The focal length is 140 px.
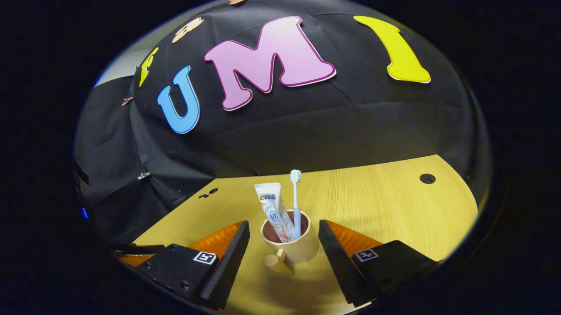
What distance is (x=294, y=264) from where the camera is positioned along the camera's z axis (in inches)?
6.83

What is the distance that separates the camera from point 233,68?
1.049 feet

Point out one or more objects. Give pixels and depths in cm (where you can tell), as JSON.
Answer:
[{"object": "handle", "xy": [276, 264], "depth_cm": 11.5}, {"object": "pale toothbrush", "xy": [296, 197]}, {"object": "white toothpaste tube", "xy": [272, 209], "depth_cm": 15.9}, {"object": "wooden desktop", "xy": [385, 210], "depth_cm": 21.2}, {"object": "beige cup", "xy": [292, 250], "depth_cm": 15.1}]

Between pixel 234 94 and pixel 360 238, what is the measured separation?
0.47 metres

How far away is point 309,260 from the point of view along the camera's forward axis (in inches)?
6.96

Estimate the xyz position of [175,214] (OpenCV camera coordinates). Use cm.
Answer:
(-49.2, 28.0, 47.6)

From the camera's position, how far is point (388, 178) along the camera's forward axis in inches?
11.68

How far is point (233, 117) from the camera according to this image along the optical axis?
429 mm

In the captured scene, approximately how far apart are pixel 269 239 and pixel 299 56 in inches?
17.75

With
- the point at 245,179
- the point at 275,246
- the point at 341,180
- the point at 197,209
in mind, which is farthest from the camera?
the point at 245,179

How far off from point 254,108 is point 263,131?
8.8 cm

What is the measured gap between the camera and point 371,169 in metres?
0.37

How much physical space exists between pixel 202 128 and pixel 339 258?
60.1 centimetres

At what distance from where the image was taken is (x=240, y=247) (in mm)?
97

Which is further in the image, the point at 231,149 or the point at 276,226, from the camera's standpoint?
the point at 231,149

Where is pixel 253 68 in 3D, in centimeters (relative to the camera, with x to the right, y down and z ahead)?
(-7.7, -29.7, 31.0)

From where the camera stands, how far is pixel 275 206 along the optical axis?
0.523 ft

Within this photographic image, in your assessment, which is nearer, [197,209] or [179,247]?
[179,247]
